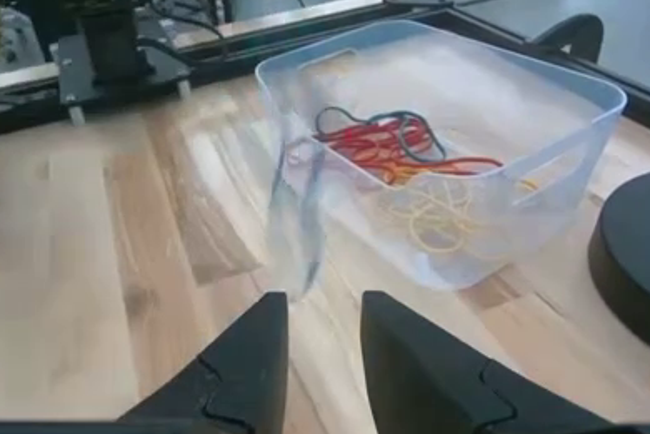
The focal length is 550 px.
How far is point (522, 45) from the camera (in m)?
0.510
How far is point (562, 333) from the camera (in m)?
0.270
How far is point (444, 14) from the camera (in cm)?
60.7
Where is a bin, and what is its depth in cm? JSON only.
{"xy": [439, 131], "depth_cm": 43.9}
